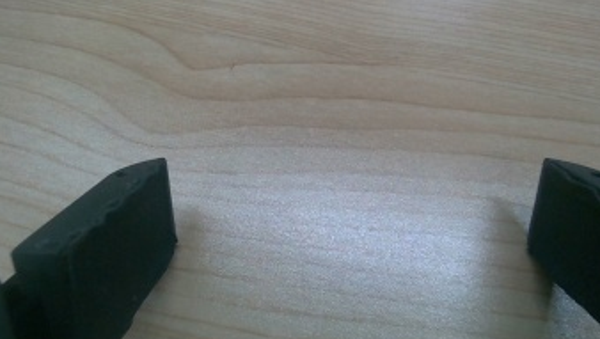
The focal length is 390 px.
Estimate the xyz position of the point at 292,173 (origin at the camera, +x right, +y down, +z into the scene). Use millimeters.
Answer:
(-2, 1, 110)

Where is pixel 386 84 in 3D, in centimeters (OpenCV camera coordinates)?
(2.7, -2.7, 12.0)

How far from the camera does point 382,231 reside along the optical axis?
10.2 cm

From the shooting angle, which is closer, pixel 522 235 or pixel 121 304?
pixel 121 304

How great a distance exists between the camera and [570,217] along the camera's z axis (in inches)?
2.83

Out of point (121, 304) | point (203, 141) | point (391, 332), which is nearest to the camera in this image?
point (121, 304)

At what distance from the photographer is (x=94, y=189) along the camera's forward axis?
74 millimetres

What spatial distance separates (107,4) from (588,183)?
155mm

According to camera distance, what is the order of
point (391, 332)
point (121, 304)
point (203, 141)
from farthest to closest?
point (203, 141), point (391, 332), point (121, 304)

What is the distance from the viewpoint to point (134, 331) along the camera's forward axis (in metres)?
0.096

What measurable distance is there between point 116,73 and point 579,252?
0.440 ft

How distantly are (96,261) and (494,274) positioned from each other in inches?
3.50

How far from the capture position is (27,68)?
12.9 centimetres

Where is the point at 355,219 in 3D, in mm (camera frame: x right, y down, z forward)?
(15, 13, 104)

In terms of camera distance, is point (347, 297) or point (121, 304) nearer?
point (121, 304)

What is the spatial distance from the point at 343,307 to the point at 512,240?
0.048 meters

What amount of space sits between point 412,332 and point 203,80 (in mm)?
94

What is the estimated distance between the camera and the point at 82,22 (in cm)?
13.6

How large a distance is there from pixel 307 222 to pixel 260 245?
1.4 centimetres

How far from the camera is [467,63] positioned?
122 millimetres

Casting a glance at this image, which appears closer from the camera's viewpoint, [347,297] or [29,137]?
[347,297]

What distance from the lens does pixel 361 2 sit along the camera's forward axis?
0.134m

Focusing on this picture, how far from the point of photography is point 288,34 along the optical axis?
0.130 meters
